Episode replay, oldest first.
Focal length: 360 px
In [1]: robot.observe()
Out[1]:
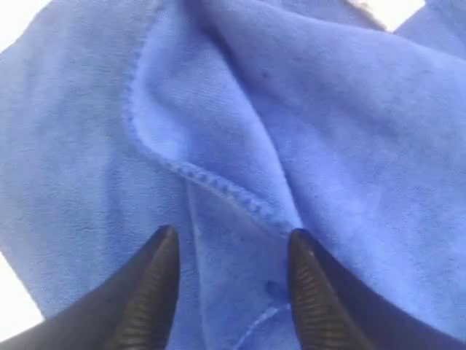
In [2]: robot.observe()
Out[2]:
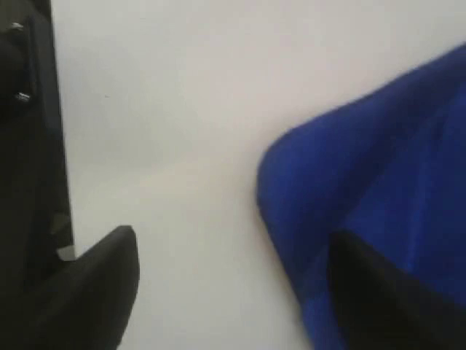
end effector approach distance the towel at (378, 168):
0.07 m
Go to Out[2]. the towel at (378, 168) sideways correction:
right 0.08 m
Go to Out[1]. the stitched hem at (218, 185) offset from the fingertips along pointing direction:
0.03 m
